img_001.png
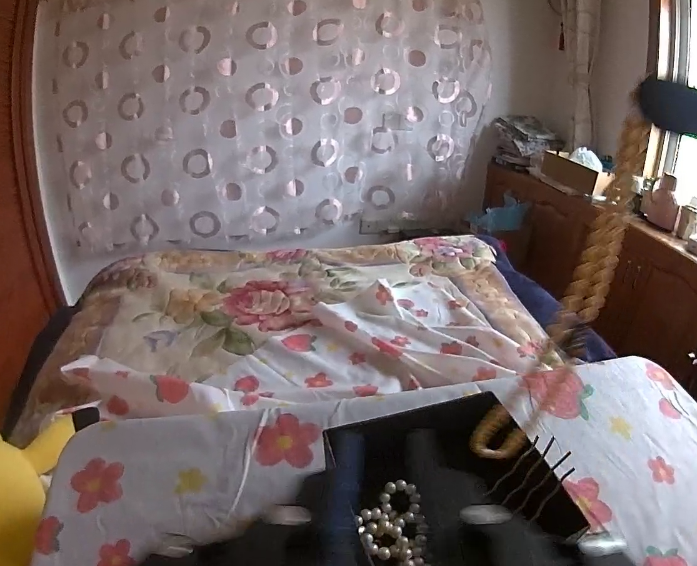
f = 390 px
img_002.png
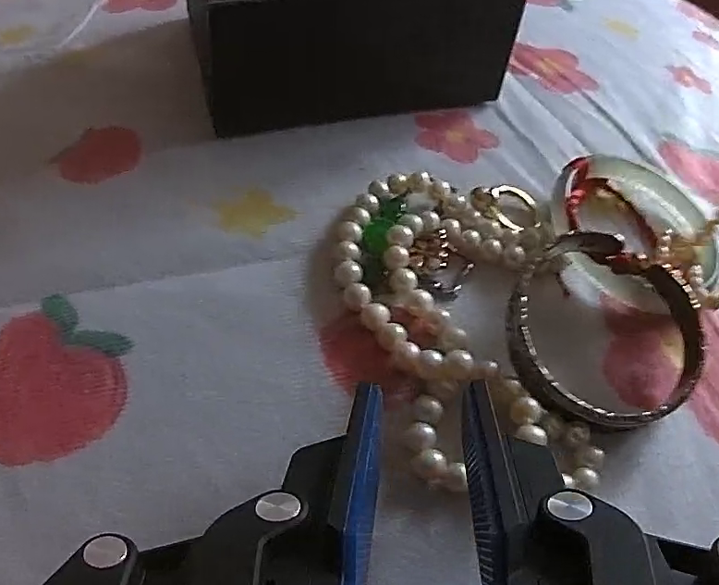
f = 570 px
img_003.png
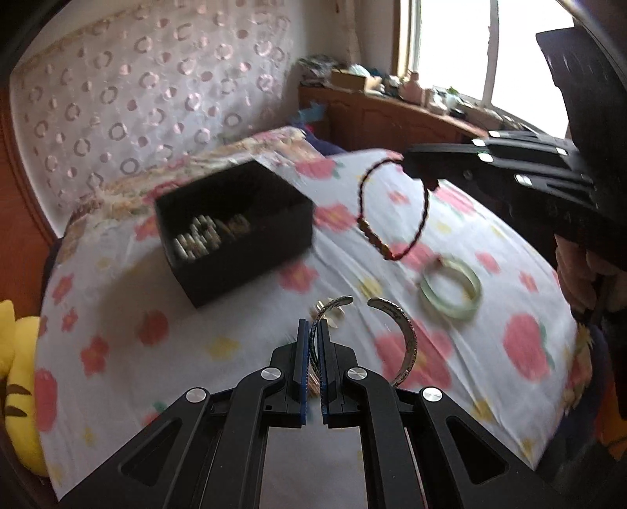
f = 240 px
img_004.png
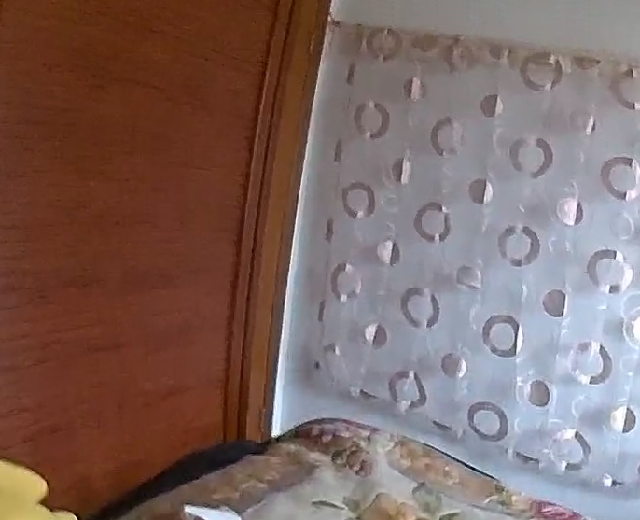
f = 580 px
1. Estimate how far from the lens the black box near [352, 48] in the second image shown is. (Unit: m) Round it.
0.2 m from the camera.
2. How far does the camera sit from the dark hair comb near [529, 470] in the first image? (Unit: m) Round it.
Around 0.2 m.
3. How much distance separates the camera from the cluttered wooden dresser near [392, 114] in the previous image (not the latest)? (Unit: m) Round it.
1.2 m or so.
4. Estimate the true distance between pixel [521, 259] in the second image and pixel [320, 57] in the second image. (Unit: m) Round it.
Looks like 0.1 m.
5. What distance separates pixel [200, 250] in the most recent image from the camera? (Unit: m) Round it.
Somewhere near 1.2 m.
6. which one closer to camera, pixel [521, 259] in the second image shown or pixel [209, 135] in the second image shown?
Pixel [521, 259] in the second image shown is closer to the camera.
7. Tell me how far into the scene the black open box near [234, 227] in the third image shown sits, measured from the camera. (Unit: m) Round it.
0.2 m or so.
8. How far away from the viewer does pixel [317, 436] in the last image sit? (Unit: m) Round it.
Around 1.3 m.
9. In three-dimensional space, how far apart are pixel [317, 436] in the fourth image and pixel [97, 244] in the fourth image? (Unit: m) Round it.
That's roughly 0.7 m.
